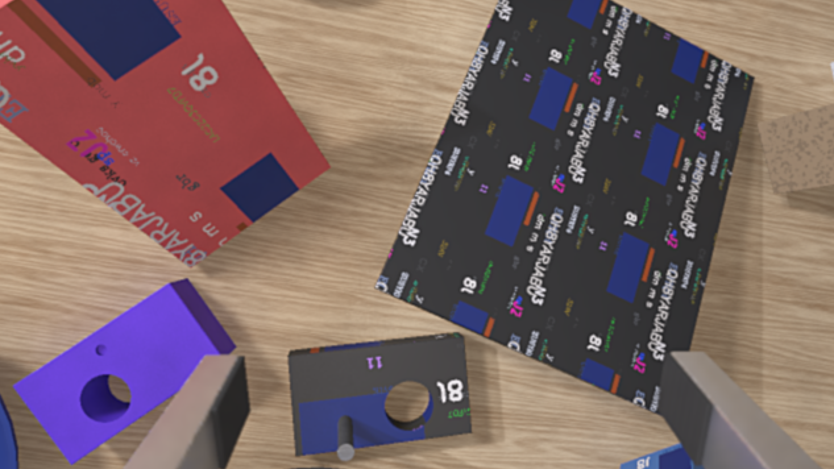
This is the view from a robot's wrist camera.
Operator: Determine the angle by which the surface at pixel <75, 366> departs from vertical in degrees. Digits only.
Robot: 90
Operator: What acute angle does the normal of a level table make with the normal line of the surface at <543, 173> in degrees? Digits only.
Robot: 13
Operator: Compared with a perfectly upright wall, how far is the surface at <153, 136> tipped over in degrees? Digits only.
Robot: 39
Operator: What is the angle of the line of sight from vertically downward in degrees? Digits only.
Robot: 8
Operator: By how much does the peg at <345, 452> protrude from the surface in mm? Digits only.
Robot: 44
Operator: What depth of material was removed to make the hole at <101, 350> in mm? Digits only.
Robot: 3
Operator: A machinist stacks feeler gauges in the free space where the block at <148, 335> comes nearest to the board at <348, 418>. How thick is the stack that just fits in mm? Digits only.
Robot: 31
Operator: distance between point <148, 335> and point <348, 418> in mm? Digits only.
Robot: 117
